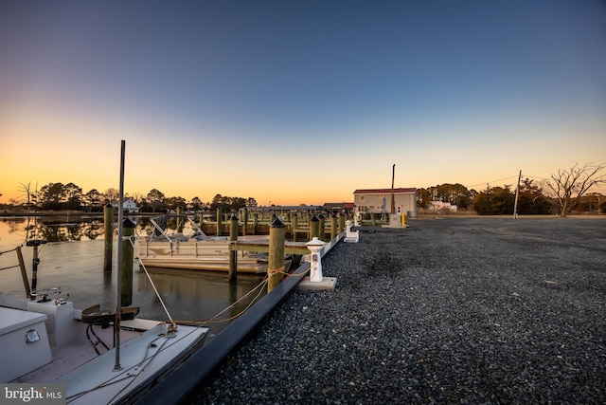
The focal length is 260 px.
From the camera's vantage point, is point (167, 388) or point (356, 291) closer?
point (167, 388)

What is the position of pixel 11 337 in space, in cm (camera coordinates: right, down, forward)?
(-328, 152, 291)

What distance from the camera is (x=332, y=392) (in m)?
1.86

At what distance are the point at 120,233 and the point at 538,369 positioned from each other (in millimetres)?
3516

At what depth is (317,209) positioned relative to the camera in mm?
44406

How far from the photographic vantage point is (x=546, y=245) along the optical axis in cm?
967

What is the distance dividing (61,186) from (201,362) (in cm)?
8861

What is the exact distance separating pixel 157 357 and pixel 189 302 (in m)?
5.64

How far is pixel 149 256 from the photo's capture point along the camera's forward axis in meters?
11.7

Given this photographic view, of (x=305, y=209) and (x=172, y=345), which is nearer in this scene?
(x=172, y=345)

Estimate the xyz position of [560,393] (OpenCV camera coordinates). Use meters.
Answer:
(1.85, 1.37, 1.86)

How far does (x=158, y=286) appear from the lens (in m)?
9.70

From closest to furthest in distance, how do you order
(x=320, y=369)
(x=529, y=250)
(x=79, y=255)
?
(x=320, y=369)
(x=529, y=250)
(x=79, y=255)

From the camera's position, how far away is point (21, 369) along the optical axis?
119 inches

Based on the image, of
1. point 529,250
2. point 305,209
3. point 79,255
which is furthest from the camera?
point 305,209

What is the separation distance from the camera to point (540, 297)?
4000 millimetres

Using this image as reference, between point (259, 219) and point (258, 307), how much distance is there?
25.3m

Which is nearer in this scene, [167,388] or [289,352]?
[167,388]

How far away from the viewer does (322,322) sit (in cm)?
310

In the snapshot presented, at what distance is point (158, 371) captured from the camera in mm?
2736

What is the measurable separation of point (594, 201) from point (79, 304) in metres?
73.5

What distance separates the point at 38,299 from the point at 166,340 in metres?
2.58

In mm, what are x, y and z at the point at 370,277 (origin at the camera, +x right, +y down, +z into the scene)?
(1354, 1496, 5156)
